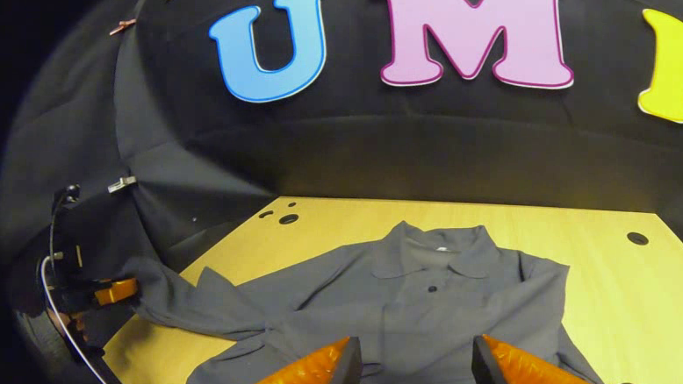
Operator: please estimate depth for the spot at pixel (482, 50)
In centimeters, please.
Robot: 41.0 cm.
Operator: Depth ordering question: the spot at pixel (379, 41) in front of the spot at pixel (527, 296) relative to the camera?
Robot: No.
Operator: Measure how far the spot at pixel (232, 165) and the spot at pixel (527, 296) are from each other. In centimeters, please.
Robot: 85.9 cm.
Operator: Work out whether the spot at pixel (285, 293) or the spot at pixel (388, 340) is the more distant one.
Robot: The spot at pixel (285, 293).
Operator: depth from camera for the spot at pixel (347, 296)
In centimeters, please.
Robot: 43.8 cm.
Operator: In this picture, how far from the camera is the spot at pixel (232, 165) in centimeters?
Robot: 85.1 cm.
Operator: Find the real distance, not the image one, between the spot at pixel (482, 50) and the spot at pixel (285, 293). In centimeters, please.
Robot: 60.9 cm.
